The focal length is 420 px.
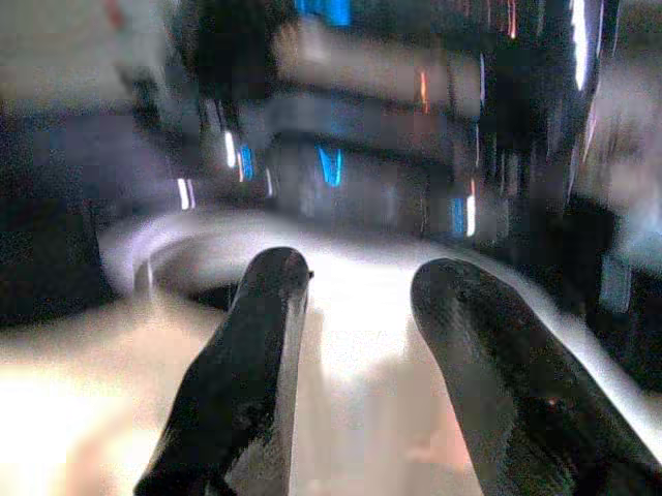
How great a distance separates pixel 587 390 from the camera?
0.200ft

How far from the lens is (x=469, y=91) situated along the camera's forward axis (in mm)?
399

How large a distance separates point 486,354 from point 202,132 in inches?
17.67

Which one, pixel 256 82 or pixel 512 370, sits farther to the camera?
pixel 256 82

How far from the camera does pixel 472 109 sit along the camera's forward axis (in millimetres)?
406

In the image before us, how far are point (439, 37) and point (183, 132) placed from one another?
0.28 metres

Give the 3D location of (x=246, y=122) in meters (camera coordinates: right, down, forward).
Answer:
(-0.091, -0.130, 0.450)

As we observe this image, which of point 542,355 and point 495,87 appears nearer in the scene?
point 542,355

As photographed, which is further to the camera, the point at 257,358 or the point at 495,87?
the point at 495,87

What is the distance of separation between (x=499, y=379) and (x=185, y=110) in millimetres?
460

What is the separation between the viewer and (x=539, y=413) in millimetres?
58

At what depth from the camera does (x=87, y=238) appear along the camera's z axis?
1.165ft

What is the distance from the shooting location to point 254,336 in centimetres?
6.6

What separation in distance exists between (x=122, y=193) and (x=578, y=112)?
1.467 feet

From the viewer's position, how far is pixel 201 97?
1.461 ft

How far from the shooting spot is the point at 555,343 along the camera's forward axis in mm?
68

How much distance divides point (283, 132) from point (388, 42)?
0.451 feet

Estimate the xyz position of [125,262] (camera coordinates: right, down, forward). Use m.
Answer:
(-0.197, 0.019, 0.400)

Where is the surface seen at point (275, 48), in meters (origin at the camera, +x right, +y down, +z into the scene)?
(-0.055, -0.193, 0.413)

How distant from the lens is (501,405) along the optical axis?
0.212 feet

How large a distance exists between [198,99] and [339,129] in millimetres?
155
